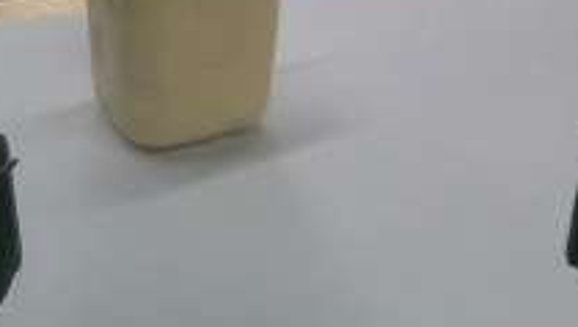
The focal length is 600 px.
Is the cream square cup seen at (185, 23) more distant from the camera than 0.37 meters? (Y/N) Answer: N
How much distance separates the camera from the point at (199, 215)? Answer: Roughly 0.267 meters.
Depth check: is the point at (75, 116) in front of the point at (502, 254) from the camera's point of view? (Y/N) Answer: N
